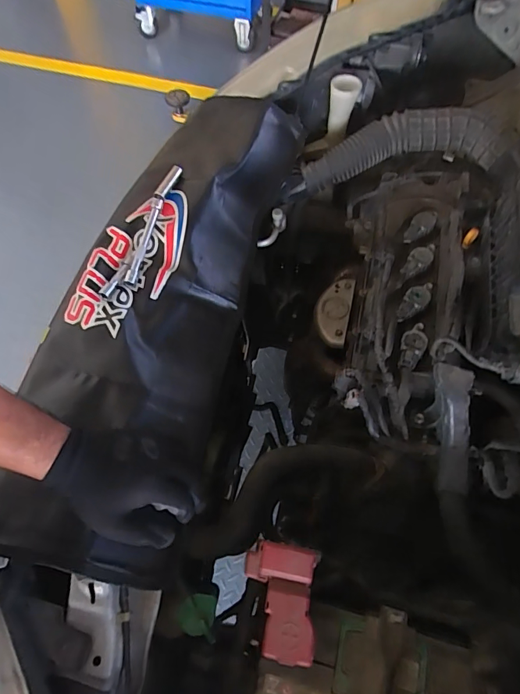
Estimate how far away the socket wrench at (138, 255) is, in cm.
62.0
